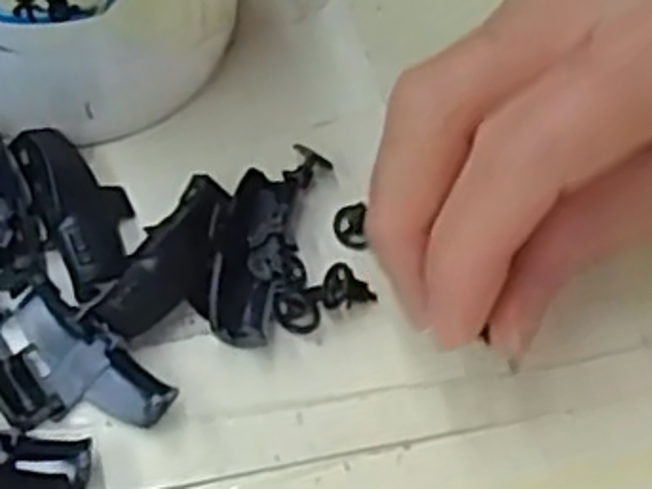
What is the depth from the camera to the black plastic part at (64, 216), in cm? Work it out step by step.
Opposite edges: (22, 131), (98, 293)
Physical span across the line of sight ≈ 4.1 cm
Span in pixels = √((98 - 22)² + (293 - 131)²) = 179 px
Focal length ≈ 1080 px
Depth = focal length · physical span / span in pixels = 1080 · 4.1 / 179 = 24.7 cm
